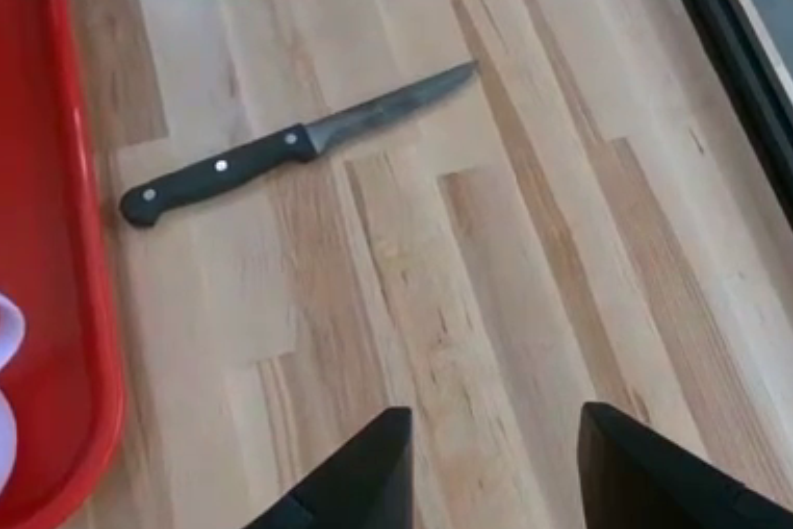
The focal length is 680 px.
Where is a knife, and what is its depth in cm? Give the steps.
Position in the image: (298, 144)
Edge pixels: (124, 214), (475, 72)
Apparent size = sqrt((475 - 124)**2 + (214 - 72)**2) = 379 px
Physical size ~ 20.9 cm
Distance = focal length * physical size / apparent size = 680 * 20.9 / 379 = 37.5 cm
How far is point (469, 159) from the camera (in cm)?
37.8
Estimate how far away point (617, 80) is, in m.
0.399
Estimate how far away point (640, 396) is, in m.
0.345
